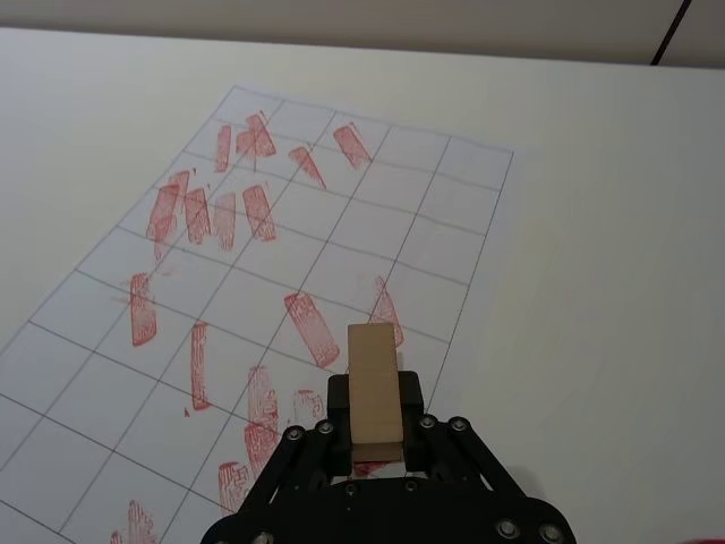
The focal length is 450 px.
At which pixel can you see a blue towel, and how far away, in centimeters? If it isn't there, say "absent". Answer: absent
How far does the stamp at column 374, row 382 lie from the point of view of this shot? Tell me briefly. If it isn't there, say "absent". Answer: The stamp at column 374, row 382 appears at a camera distance of 15.9 cm.
